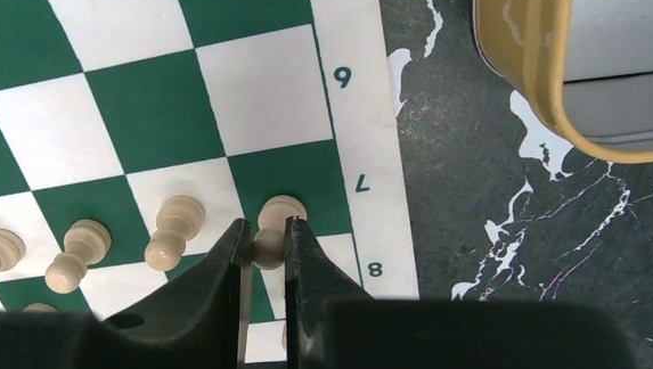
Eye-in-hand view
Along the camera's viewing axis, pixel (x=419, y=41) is 14.7 centimeters out.
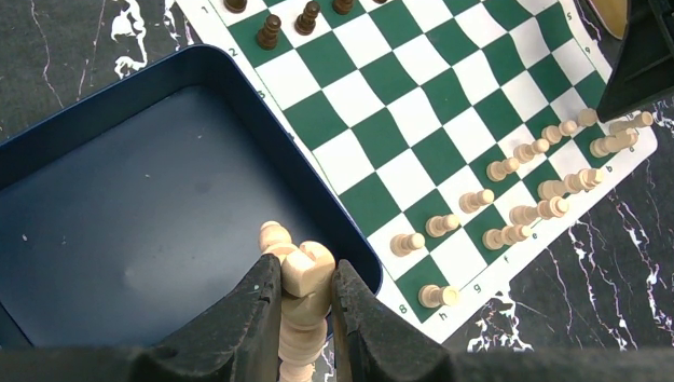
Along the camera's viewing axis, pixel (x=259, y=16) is 35.2 centimeters out.
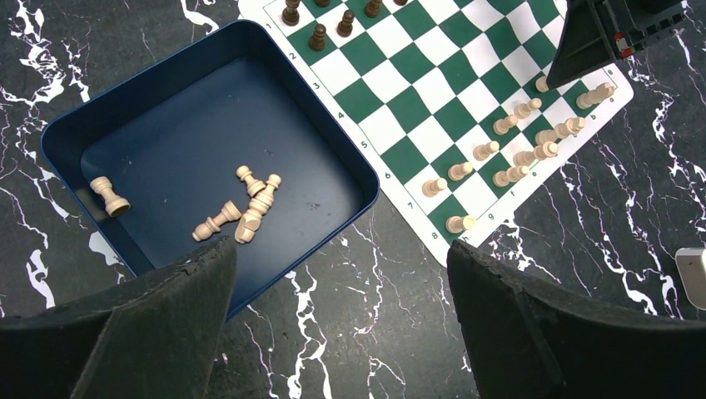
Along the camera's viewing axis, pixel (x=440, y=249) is 34.8 centimeters out.
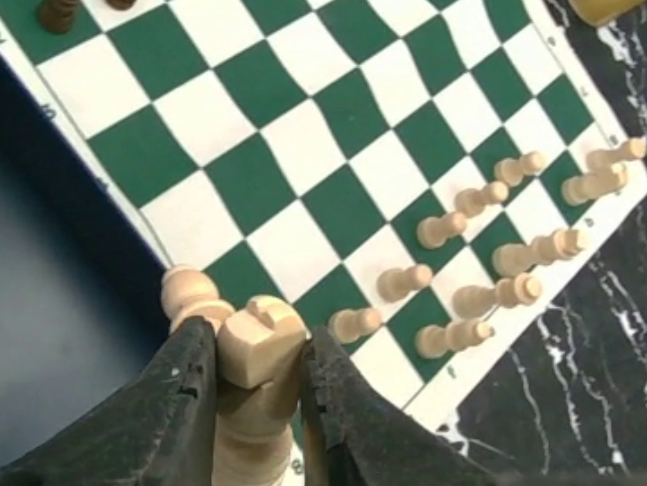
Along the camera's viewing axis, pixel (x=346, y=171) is 39.0 centimeters out.
